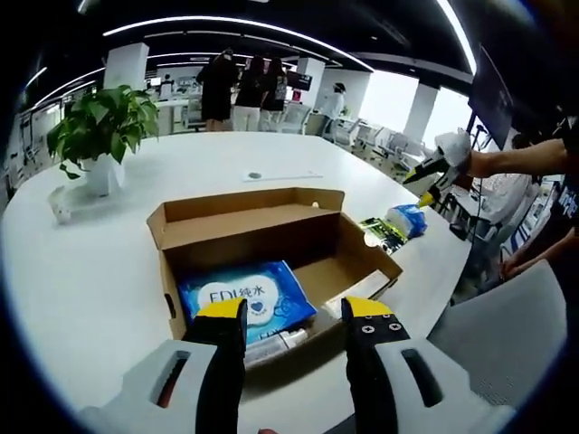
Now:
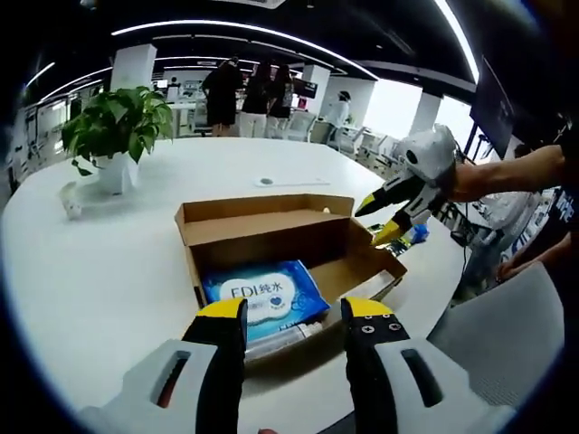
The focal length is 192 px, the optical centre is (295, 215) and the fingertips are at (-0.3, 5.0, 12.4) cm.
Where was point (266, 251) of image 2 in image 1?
[248, 252]
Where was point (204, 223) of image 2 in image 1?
[184, 223]
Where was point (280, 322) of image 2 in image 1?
[262, 329]
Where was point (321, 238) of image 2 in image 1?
[309, 235]
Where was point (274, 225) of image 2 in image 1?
[257, 223]
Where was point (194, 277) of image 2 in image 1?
[166, 283]
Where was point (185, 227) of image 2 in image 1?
[165, 228]
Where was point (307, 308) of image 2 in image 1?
[291, 314]
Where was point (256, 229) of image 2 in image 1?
[237, 227]
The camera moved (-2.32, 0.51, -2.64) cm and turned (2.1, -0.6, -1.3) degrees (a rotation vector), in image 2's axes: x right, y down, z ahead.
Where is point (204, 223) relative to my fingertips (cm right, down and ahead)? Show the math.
Match in image 1: (184, 223)
Lens distortion: too large to triangulate
Estimated depth ≈ 32.9 cm
Right of the camera ≈ -17.0 cm
Down from the camera ≈ 1.5 cm
Offset = (right, down, depth) - fingertips = (-17.0, 1.5, 32.9) - (-0.3, 5.0, 12.4) = (-16.7, -3.5, 20.5) cm
Would closing now pinch that exact spot? no
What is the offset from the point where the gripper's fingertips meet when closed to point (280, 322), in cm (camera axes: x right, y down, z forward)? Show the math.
Match in image 1: (262, 329)
Lens distortion: too large to triangulate
Estimated depth ≈ 22.4 cm
Right of the camera ≈ -2.0 cm
Down from the camera ≈ 14.1 cm
Offset = (right, down, depth) - fingertips = (-2.0, 14.1, 22.4) - (-0.3, 5.0, 12.4) = (-1.7, 9.1, 10.0) cm
Would closing now pinch that exact spot? no
